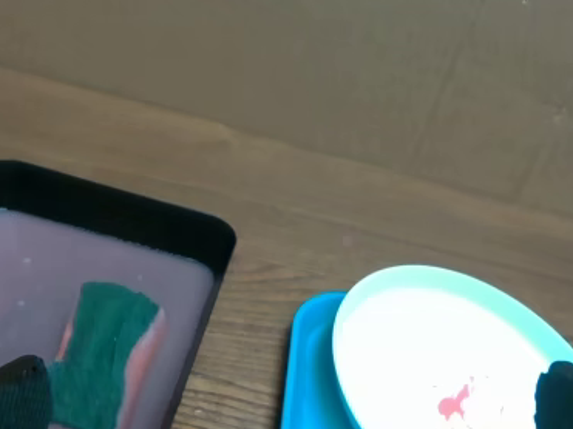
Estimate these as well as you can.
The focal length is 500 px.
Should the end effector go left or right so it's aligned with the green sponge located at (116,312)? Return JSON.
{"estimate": "left"}

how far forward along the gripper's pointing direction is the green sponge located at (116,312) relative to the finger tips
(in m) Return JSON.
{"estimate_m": 0.148}

